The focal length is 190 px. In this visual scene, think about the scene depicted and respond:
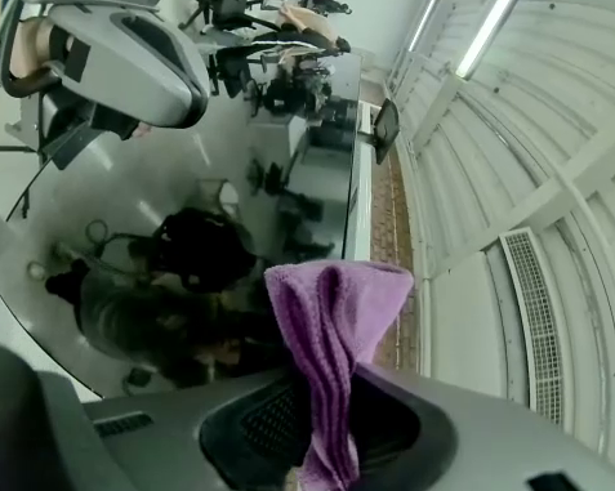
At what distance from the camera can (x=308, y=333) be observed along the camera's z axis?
7.8 cm

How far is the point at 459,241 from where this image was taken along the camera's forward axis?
1.339 metres

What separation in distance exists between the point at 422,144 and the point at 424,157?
243 mm

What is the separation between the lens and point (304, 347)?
0.078m

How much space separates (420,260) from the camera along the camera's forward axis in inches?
50.92

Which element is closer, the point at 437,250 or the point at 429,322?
the point at 429,322

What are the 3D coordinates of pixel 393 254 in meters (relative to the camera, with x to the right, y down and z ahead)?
(0.680, 0.062, 1.442)

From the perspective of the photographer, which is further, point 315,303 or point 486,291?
point 486,291

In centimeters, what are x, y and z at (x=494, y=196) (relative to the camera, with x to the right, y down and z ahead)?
(133.2, -40.9, 103.7)

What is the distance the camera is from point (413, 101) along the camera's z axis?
2.951 m

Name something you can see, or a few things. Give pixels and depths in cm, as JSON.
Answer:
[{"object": "purple cloth", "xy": [334, 320], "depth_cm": 8.1}]

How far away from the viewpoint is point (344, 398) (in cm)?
7.0

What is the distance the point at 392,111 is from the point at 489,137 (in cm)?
152.7

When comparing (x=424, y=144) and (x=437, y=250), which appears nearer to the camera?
(x=437, y=250)

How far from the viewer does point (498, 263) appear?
2.305 ft

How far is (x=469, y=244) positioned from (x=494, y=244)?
227 millimetres

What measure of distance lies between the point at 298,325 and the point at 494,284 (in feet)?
3.664

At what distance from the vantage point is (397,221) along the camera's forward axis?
5.336 ft
